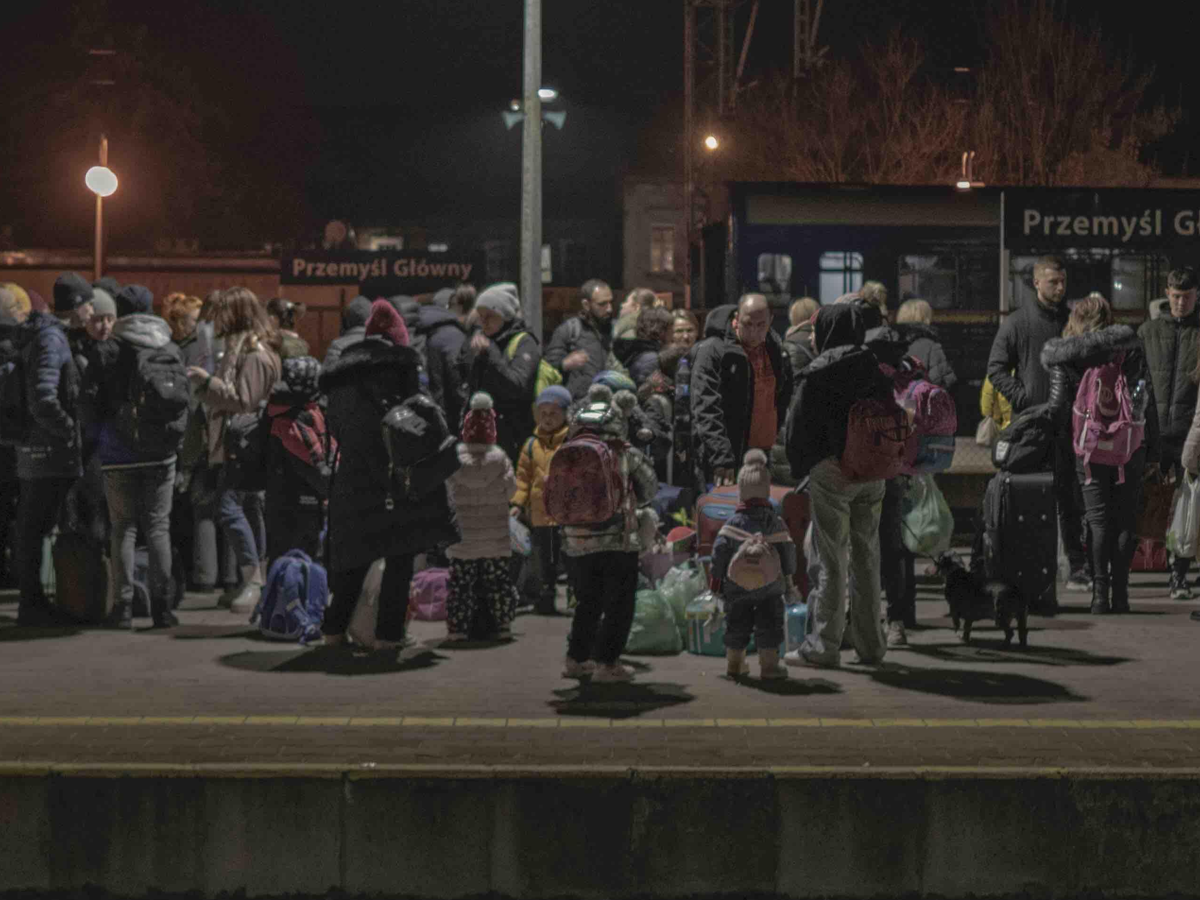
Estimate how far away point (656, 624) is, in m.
9.945
